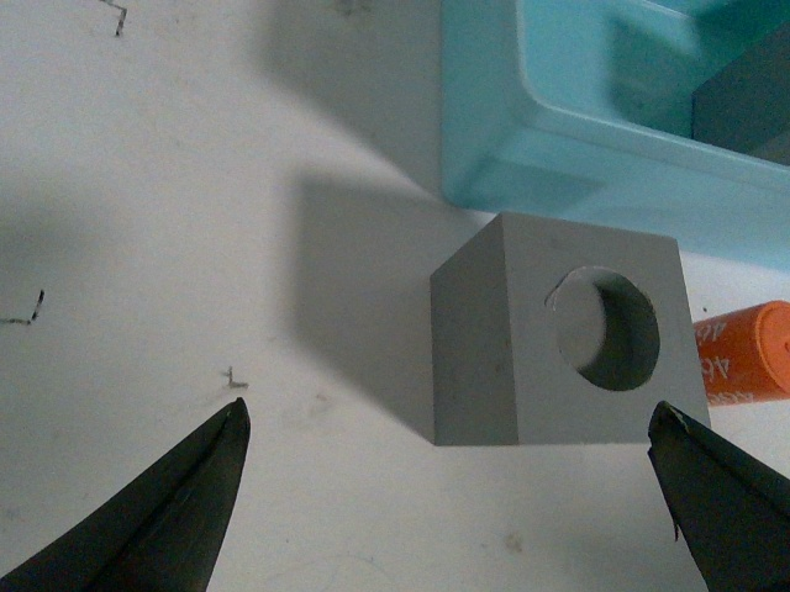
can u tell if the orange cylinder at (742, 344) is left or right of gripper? The orange cylinder at (742, 344)? right.
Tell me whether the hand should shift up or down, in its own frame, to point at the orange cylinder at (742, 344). Shift down.
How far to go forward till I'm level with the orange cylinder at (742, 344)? Roughly 10.5 centimeters ahead of the tips.
